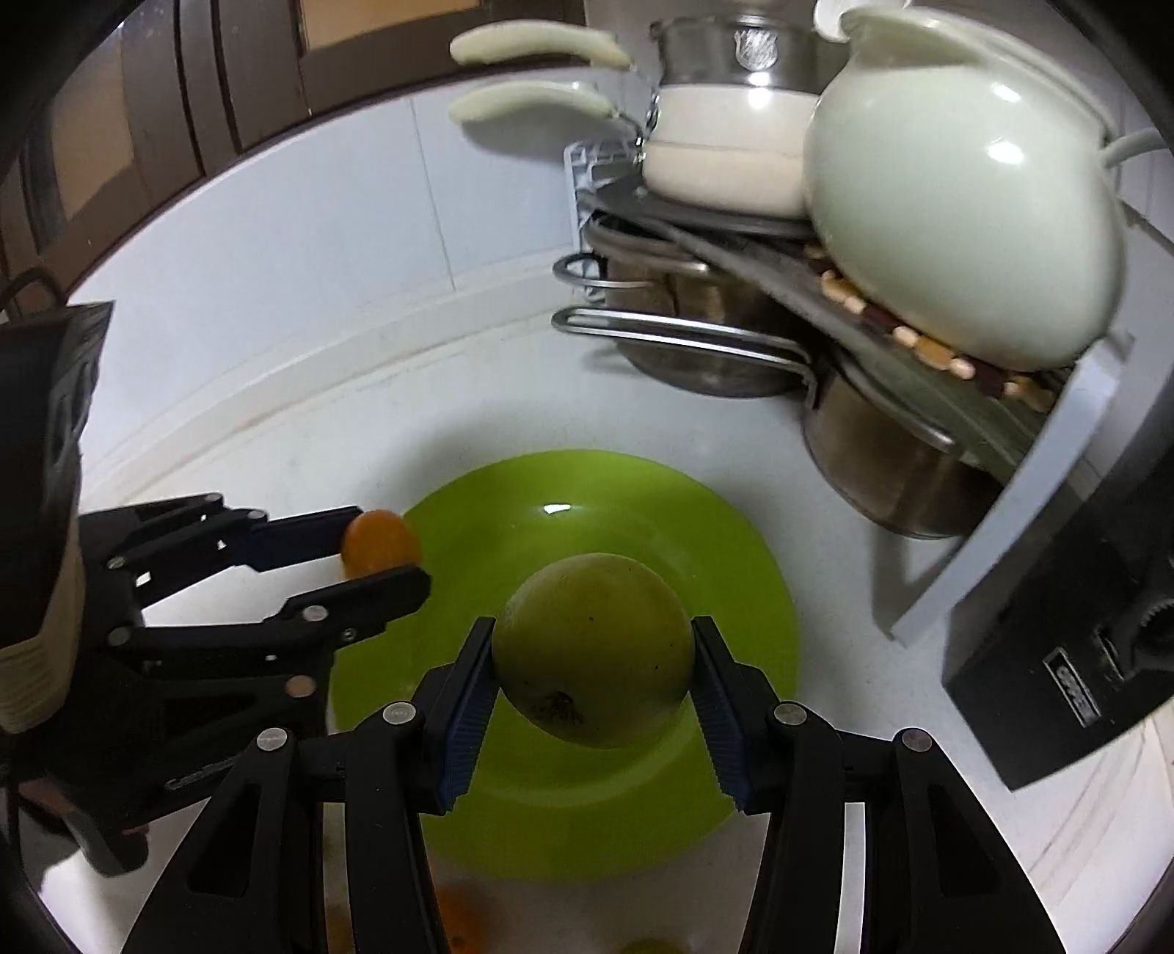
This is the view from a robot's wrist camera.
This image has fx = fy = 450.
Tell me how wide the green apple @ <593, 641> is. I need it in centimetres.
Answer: 4.5 centimetres.
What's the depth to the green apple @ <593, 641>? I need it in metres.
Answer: 0.089 metres.
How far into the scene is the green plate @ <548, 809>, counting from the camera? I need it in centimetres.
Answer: 15.2 centimetres.
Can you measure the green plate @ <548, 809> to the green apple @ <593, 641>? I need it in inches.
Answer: 4.5 inches.
